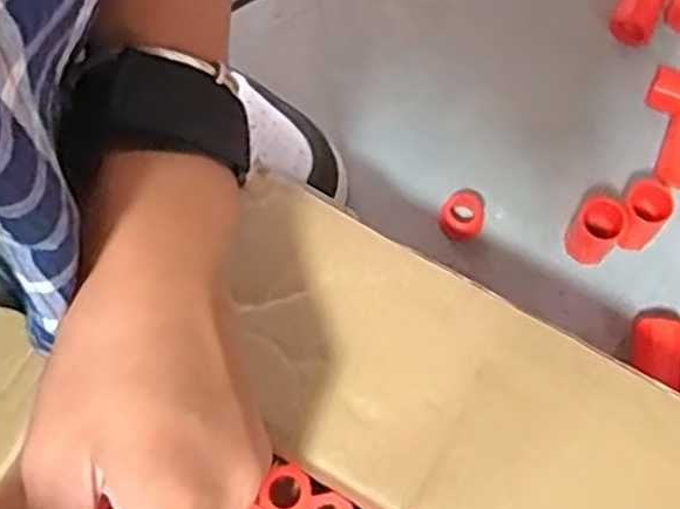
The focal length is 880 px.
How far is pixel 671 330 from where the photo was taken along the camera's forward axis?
17.33 inches

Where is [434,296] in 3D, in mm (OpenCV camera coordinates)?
(40, 18, 375)

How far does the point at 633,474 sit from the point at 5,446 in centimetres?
25.1

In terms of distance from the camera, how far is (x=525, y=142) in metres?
0.493

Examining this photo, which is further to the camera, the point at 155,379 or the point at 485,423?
the point at 485,423

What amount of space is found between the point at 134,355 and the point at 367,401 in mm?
129

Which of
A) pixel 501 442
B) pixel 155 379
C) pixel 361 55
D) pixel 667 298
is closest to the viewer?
pixel 155 379

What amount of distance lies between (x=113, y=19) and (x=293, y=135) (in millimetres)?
199

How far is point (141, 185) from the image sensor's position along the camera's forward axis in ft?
0.855

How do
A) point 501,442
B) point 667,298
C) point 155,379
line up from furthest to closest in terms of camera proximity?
point 667,298, point 501,442, point 155,379

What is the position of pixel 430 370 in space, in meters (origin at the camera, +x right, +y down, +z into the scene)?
(0.037, 0.047, 0.359)

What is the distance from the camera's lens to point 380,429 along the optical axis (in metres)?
0.349

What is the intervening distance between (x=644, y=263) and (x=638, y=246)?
13mm

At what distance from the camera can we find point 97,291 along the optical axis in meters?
0.257

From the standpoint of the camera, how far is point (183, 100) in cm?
26.4

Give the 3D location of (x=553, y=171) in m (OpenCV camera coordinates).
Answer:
(0.118, -0.046, 0.484)

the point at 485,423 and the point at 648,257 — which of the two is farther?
the point at 648,257

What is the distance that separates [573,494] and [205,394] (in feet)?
0.533

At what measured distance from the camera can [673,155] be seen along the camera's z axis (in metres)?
0.477

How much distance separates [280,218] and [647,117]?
0.768 feet

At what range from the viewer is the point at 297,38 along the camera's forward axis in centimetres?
52.4

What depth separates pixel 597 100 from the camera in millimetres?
500

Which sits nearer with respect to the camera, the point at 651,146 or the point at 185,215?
the point at 185,215
